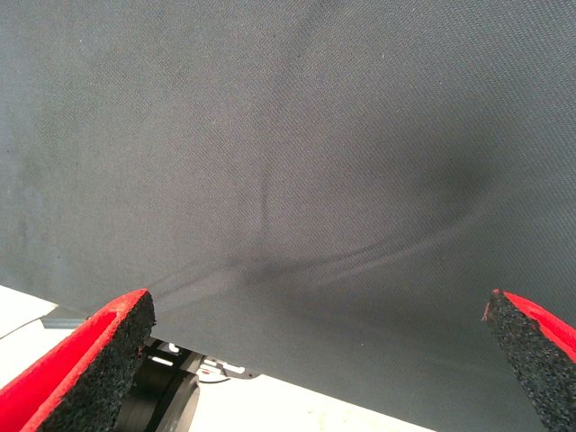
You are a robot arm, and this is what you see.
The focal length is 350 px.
> How far back from the lens is point [484, 16]?
a: 191 mm b: 107 mm
b: 107 mm
> Point [521, 368] or point [436, 325]: which one is farther away from the camera?
a: point [436, 325] b: point [521, 368]
a: point [436, 325]
> How much farther from the camera is point [5, 283] than point [110, 80]?
a: 95 mm b: 48 mm
b: 48 mm
> What's the depth to point [98, 108]?
a: 296 mm b: 140 mm
b: 140 mm
> How much distance separates the camera from point [337, 85]?
a: 361 mm b: 622 mm c: 122 mm d: 210 mm
c: 122 mm
